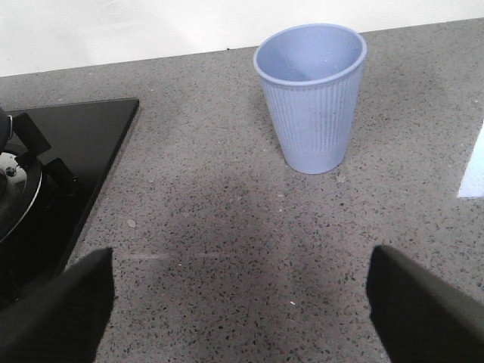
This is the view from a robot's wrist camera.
Distance from the jaw tips to the pale blue ribbed cup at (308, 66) along the approach axis?
A. 8cm B. 21cm C. 13cm
B
how far left-right is the pale blue ribbed cup relative to the hand
A. 5cm right B. 5cm left
A
